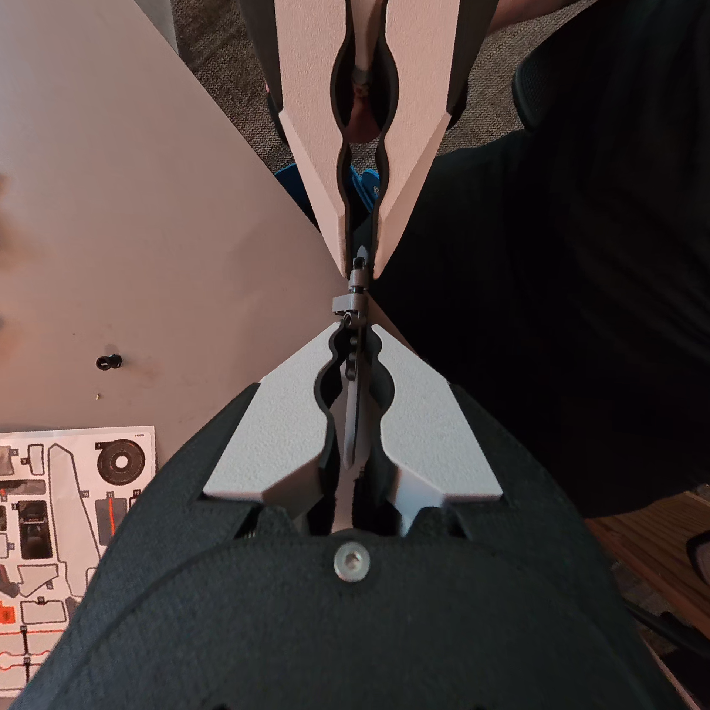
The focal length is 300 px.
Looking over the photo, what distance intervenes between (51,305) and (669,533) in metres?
0.946

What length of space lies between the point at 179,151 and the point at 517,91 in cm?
32.1

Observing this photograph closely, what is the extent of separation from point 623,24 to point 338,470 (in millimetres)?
317

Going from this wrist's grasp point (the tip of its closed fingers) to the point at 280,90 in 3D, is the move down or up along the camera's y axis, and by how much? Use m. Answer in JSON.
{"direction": "up", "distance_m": 0.079}

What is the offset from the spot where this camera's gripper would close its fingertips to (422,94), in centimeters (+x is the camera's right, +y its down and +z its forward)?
(2.4, -7.7, -4.6)

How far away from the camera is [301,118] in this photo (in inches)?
4.28

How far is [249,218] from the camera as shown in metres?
0.149

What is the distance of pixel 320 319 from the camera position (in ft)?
0.509

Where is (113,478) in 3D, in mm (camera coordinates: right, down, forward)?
(-129, 66, 159)

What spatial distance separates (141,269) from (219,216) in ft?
0.160

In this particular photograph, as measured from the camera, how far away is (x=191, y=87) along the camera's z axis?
143 millimetres

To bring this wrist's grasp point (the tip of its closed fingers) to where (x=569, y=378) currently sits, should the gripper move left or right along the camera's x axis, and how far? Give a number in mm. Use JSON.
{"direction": "right", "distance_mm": 190}

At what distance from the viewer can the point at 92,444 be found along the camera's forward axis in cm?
15.9

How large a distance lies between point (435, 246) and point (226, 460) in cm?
31.2

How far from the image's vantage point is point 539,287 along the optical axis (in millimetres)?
255

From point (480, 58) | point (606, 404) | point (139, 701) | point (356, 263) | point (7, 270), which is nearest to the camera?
point (139, 701)

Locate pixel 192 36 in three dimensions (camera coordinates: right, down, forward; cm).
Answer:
(-44.2, -86.7, 81.2)

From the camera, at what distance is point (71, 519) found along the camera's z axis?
158mm

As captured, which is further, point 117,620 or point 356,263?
point 356,263

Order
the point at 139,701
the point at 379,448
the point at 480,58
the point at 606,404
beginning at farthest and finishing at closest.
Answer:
the point at 480,58 → the point at 606,404 → the point at 379,448 → the point at 139,701

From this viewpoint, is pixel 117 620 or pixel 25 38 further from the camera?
pixel 25 38

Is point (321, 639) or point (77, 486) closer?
point (321, 639)

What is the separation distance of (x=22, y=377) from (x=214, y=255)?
12.2 centimetres

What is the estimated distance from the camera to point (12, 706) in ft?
0.129

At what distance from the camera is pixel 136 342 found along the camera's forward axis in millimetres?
156

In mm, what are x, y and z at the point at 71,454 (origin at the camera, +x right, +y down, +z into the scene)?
(-150, 53, 158)

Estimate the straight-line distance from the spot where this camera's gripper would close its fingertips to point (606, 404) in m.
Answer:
0.246
